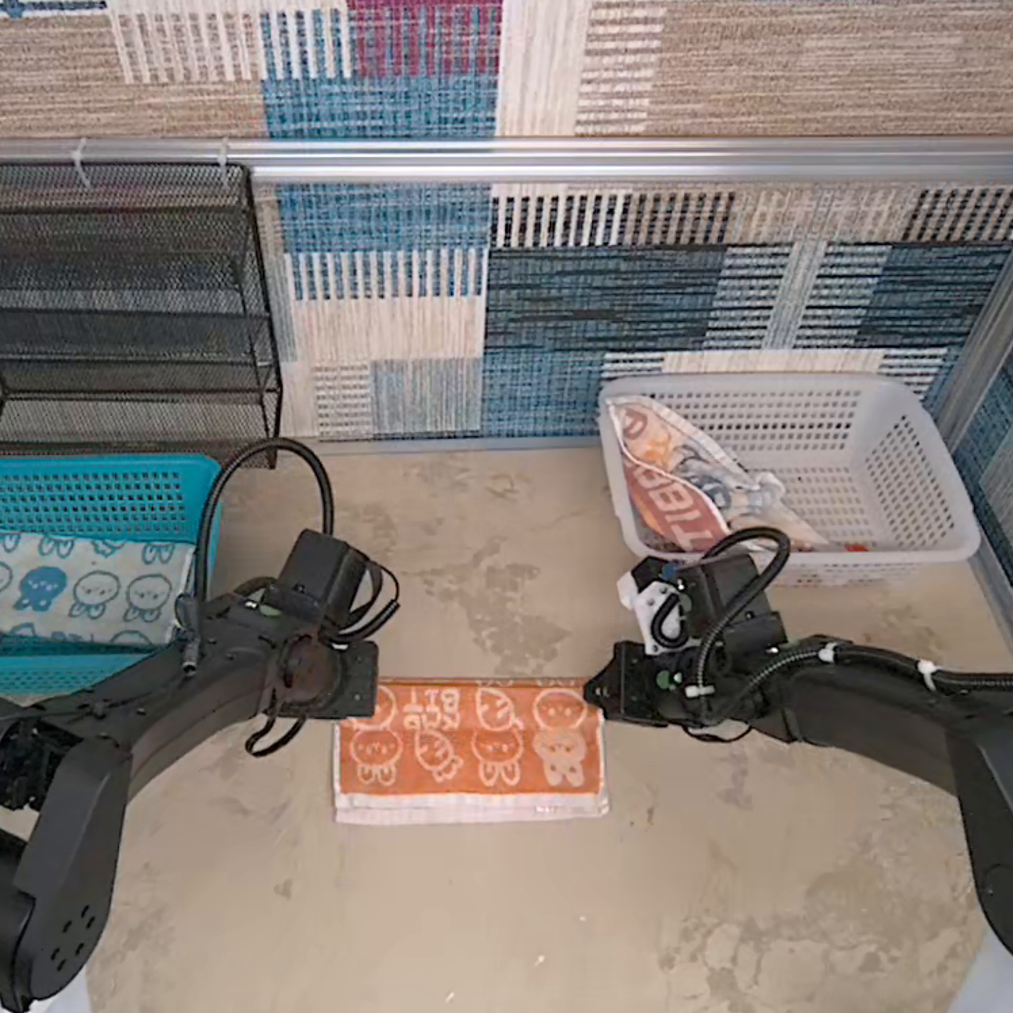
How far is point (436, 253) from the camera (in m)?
1.074
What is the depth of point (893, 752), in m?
0.615
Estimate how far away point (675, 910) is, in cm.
87.7
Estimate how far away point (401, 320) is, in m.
1.139
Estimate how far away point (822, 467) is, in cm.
119.3
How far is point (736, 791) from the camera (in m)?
0.950
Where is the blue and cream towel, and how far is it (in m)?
(22, 583), 1.088 m
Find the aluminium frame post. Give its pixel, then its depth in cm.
(966, 406), 120.3 cm
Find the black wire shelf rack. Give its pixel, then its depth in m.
(53, 308), 1.115 m
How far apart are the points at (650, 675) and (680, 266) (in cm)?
47.1
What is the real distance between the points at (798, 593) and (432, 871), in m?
0.476
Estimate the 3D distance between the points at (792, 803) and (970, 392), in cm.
57.6
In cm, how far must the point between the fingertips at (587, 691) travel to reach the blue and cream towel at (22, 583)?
59.8
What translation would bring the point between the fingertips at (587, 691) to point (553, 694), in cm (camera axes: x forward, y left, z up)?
0.1, 3.2, -0.3
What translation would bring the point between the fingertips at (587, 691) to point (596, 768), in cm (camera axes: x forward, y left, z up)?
-0.9, -0.7, -7.1
